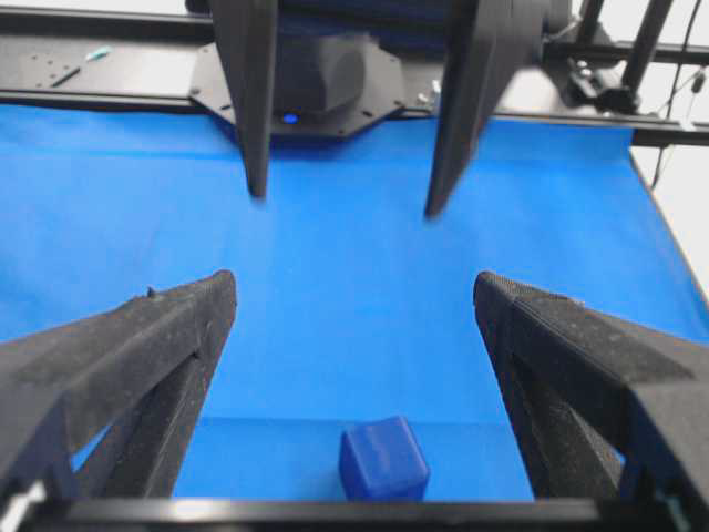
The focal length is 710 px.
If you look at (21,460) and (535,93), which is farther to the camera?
(535,93)

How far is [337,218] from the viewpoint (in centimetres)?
56.4

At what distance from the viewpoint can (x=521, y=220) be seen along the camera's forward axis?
22.81 inches

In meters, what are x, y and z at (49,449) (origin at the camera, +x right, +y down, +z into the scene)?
(-0.038, 0.024, 0.090)

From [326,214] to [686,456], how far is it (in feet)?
1.605

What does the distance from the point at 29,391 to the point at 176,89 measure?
0.635 m

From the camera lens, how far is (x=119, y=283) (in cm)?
50.0

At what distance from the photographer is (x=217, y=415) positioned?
0.429 metres

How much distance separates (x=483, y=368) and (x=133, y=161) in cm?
34.0

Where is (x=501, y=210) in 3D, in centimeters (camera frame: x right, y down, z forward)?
(13.2, -4.3, 58.6)

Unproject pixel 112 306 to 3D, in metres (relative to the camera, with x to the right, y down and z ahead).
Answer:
(-0.158, 0.031, 0.483)

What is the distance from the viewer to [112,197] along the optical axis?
22.22 inches

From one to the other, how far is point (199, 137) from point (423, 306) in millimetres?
259

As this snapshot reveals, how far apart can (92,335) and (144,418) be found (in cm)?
2.8

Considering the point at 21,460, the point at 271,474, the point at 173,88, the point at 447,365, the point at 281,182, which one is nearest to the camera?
the point at 21,460

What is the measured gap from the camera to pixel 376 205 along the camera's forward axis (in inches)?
22.80

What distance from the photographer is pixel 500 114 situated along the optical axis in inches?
26.42

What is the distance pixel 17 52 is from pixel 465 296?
1.727 ft

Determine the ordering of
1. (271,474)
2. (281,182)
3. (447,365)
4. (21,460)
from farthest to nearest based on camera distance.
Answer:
(281,182), (447,365), (271,474), (21,460)

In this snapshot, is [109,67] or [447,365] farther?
[109,67]

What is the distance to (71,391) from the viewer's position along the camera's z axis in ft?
0.305

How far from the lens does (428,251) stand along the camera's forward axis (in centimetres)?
54.5

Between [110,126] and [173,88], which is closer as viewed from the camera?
[110,126]
